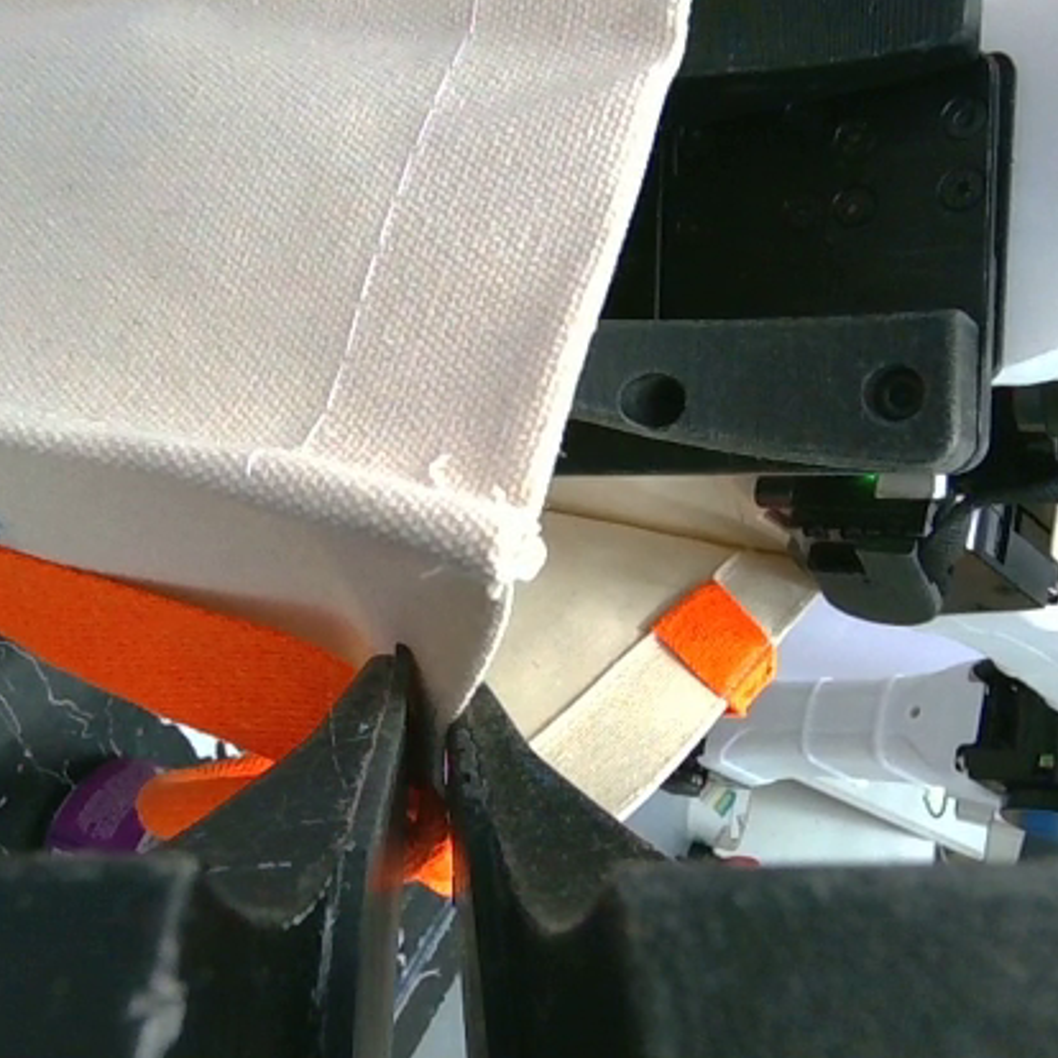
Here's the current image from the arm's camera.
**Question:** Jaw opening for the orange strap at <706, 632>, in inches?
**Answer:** The orange strap at <706, 632>: about 1.4 in.

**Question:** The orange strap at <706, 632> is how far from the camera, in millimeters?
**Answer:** Maybe 299 mm.

